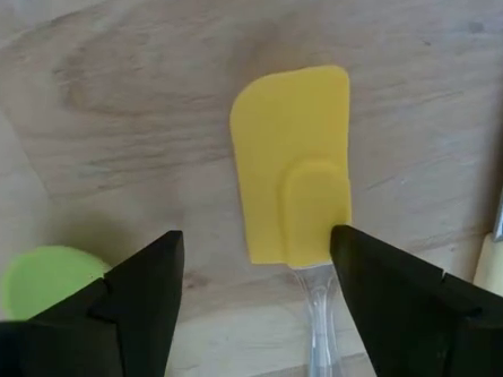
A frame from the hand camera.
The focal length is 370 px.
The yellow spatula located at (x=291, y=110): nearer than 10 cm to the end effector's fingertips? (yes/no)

yes

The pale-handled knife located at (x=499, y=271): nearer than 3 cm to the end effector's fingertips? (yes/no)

no

